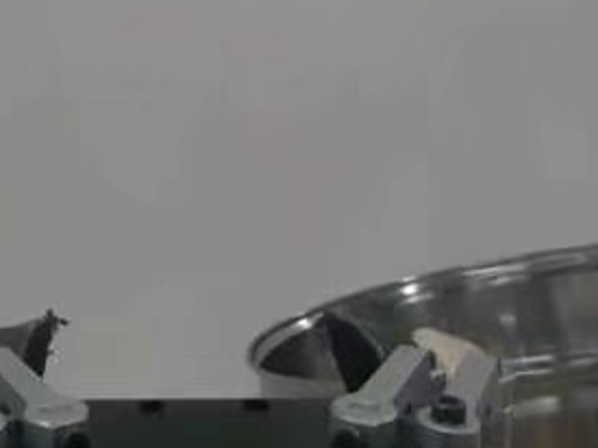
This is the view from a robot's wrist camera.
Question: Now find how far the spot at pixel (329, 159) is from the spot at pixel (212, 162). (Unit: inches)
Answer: ~4.6 inches.

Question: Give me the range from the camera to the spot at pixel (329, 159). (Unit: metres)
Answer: ~0.727 metres.

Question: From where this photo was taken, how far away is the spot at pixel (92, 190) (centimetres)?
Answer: ~66.9 centimetres.

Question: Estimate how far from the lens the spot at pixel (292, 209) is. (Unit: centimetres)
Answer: ~72.0 centimetres.

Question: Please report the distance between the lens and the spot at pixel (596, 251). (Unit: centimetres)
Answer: ~53.3 centimetres.

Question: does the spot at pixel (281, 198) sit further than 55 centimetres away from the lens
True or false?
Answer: True.

